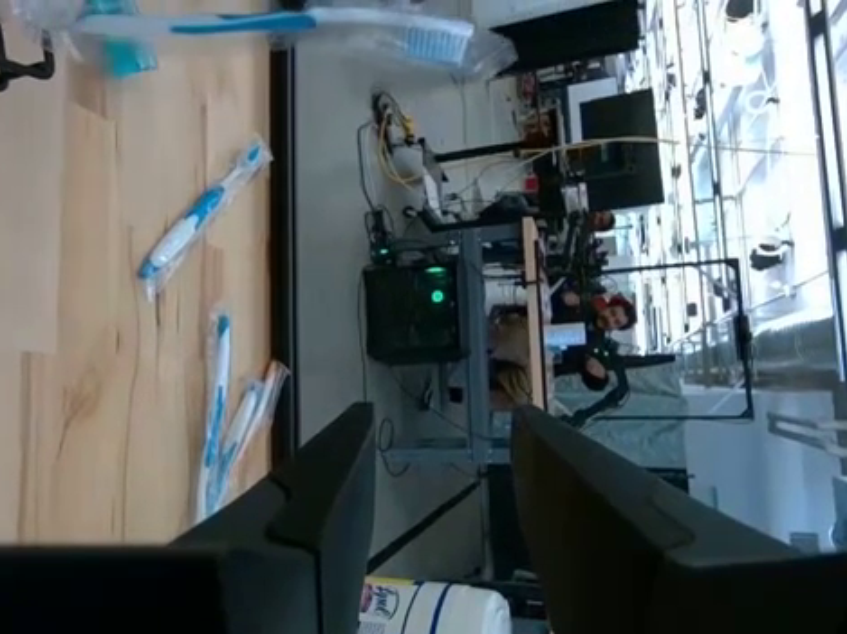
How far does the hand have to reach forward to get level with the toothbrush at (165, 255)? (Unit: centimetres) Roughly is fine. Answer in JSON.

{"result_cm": 30}

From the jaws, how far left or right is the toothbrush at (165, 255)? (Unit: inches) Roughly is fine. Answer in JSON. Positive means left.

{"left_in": 6}

